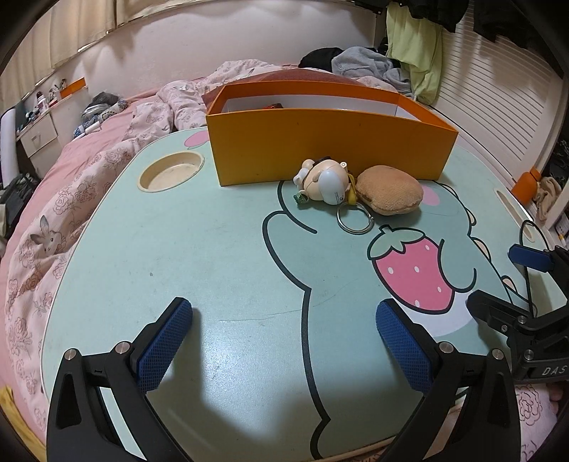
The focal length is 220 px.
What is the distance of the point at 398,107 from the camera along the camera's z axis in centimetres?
23.6

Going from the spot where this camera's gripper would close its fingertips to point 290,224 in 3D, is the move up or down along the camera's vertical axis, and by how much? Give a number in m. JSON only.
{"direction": "up", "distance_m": 0.044}

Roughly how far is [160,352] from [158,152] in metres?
0.258

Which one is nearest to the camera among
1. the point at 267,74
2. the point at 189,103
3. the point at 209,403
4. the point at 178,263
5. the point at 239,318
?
the point at 209,403

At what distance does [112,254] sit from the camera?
0.443ft

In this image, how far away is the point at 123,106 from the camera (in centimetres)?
84.1

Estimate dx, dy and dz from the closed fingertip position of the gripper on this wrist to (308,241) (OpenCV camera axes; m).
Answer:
(0.017, -0.033, 0.013)

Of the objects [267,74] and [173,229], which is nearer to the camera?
[173,229]

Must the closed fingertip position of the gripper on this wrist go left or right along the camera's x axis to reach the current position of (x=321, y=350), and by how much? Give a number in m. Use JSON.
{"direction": "right", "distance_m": 0.020}

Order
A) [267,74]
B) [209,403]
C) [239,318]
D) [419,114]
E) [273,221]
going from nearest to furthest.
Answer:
1. [209,403]
2. [239,318]
3. [273,221]
4. [419,114]
5. [267,74]

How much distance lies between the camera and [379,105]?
0.781 feet

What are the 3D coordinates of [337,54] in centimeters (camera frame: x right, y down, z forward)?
(29.0, -97.8, 82.9)

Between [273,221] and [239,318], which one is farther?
[273,221]

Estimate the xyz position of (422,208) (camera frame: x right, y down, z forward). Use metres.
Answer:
(0.126, -0.027, 0.168)

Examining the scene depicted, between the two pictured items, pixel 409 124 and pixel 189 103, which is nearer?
pixel 409 124

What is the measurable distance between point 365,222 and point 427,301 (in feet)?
0.241

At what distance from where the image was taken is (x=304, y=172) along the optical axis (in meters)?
0.154

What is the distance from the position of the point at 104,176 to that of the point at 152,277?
0.298m

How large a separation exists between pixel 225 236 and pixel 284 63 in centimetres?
131.2

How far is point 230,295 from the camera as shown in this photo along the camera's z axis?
0.119m

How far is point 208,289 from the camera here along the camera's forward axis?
12.1 centimetres

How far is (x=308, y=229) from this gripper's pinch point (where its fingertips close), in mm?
49

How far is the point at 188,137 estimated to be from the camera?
25.9cm

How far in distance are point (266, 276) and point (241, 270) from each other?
0.016 meters

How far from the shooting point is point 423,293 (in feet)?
0.382

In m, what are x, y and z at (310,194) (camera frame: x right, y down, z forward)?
(0.020, -0.031, 0.155)

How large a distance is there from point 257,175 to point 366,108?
0.191 metres
